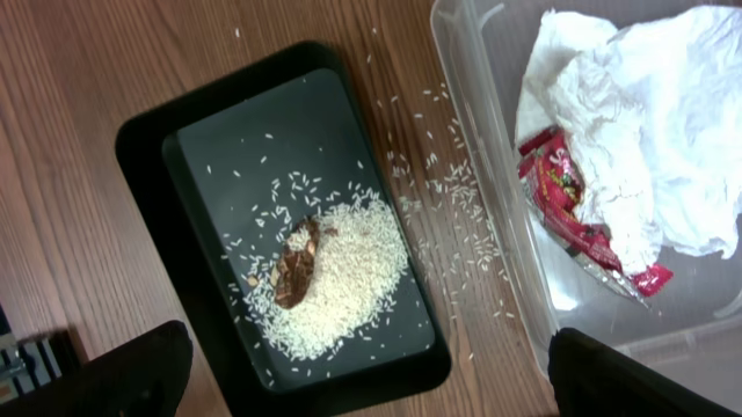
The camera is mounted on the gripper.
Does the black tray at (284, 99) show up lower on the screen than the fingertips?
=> no
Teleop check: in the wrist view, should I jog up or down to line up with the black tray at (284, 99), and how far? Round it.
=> up 2 centimetres
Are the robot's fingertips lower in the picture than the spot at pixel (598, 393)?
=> no
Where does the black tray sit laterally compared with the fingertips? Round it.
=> left 7 centimetres
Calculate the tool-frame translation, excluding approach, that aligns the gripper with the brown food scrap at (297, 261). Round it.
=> left 6 centimetres, then down 9 centimetres
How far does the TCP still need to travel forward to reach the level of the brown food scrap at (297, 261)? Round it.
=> approximately 18 centimetres
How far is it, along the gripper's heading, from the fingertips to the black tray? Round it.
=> approximately 23 centimetres
